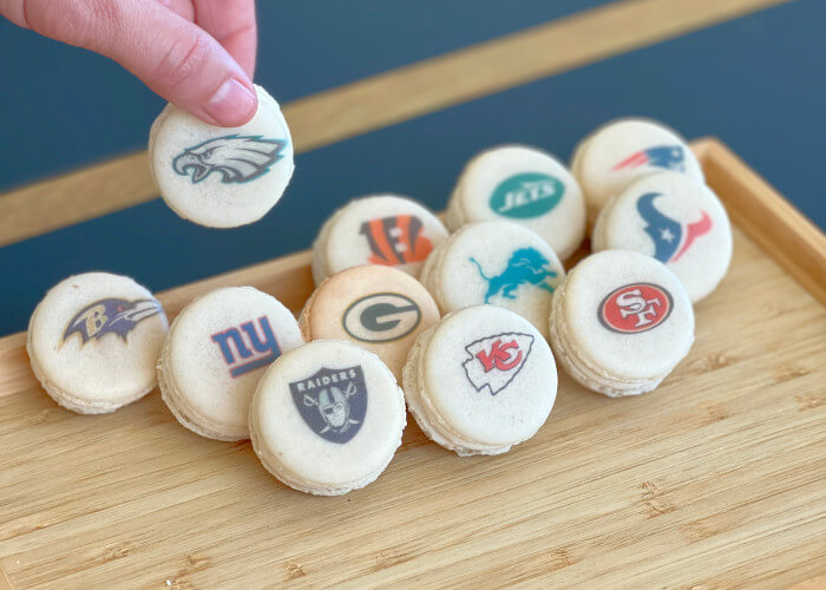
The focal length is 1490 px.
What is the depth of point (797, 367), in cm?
46.9
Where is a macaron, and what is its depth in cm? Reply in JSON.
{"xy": [327, 418], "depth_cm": 42.4}
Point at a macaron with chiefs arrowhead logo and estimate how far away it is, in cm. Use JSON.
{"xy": [480, 380], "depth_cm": 43.6}
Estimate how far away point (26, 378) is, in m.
0.463
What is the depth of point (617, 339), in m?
0.453
